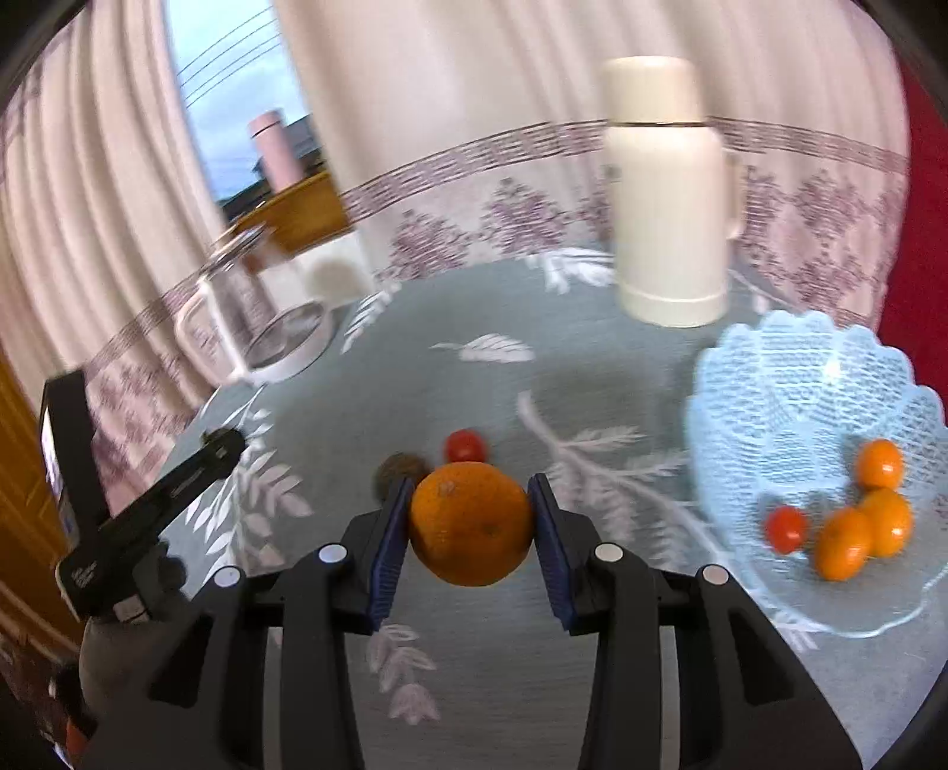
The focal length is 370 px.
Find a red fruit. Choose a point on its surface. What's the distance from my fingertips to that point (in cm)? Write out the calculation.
Where the fingertips would meet: pixel (473, 490), depth ≈ 12.9 cm
Red fruit: pixel (466, 445), depth ≈ 23.5 cm
Forward = object depth - fingertip depth = 23.5 - 12.9 = 10.6 cm
Right of the fingertips ≈ -0.4 cm
Down from the fingertips ≈ -0.1 cm
Total distance = √(forward² + right² + down²) = √(10.6² + (-0.4)² + (-0.1)²) = 10.6 cm
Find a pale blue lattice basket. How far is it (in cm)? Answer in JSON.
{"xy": [775, 410], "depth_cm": 18.7}
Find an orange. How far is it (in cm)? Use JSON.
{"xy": [472, 517], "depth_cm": 9.7}
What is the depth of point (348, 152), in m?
0.406
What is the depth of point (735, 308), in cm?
28.4
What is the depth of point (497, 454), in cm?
24.9
